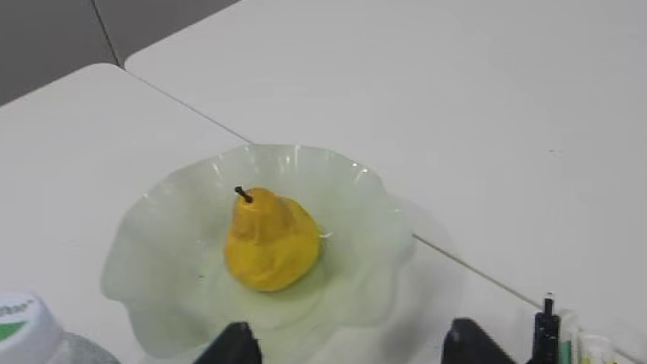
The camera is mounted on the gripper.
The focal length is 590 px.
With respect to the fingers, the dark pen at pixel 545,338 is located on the right.
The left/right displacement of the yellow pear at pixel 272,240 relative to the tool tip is 2 inches left.
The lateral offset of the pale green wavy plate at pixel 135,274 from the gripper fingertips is 6 inches left.
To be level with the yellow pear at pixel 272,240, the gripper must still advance 11 inches.
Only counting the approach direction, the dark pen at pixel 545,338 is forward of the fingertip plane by 5 inches.
